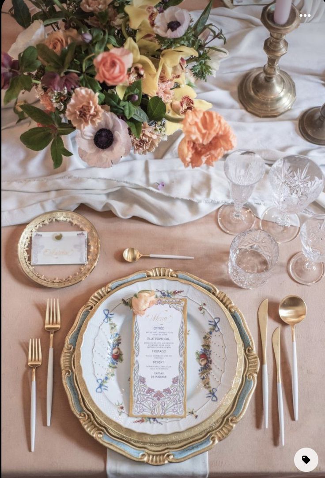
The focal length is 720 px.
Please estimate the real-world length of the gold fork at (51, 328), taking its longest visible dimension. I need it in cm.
22 centimetres

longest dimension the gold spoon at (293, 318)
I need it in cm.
22 centimetres

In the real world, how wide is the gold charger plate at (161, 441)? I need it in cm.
32 centimetres

